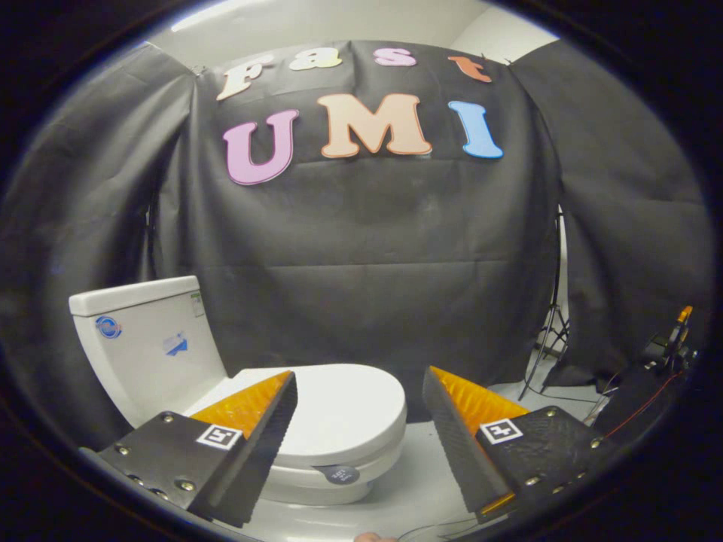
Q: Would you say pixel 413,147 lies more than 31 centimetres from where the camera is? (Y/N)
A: Y.
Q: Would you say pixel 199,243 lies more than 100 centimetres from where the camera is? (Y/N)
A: N.
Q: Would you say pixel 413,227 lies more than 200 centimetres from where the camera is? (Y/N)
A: N.
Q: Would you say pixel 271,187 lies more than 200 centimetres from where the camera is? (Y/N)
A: N.
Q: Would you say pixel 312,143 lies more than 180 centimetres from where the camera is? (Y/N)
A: N.
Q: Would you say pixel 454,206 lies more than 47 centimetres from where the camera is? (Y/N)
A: Y.
